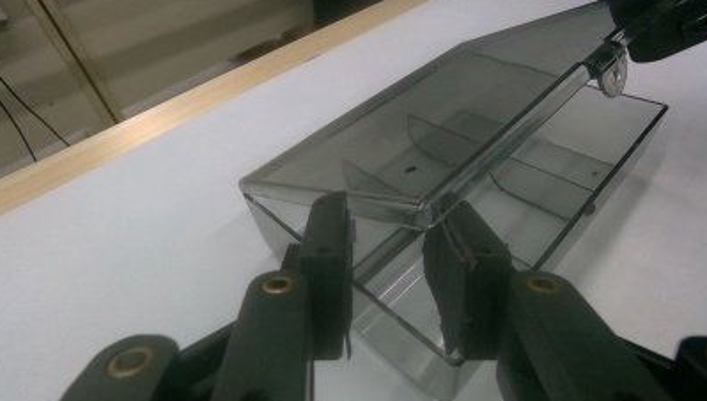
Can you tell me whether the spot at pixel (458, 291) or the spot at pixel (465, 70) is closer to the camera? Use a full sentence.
Between the spot at pixel (458, 291) and the spot at pixel (465, 70), the one that comes first in depth is the spot at pixel (458, 291).
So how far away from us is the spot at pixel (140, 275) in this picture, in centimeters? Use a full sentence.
From where the picture was taken, the spot at pixel (140, 275) is about 21.1 cm away.
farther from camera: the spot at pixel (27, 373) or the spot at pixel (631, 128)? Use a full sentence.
Between the spot at pixel (27, 373) and the spot at pixel (631, 128), the greater distance from the camera belongs to the spot at pixel (631, 128).
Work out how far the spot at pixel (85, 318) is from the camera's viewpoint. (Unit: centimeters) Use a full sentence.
In camera coordinates, the spot at pixel (85, 318) has a depth of 19.5 cm.
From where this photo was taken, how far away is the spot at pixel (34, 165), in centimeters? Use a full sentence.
The camera sees the spot at pixel (34, 165) at a depth of 34.5 cm.
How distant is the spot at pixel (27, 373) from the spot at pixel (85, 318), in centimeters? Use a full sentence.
The segment joining the spot at pixel (85, 318) and the spot at pixel (27, 373) has a length of 3.1 cm.
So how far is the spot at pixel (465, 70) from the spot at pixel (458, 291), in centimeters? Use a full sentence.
The 3D distance between the spot at pixel (465, 70) and the spot at pixel (458, 291) comes to 17.6 cm.
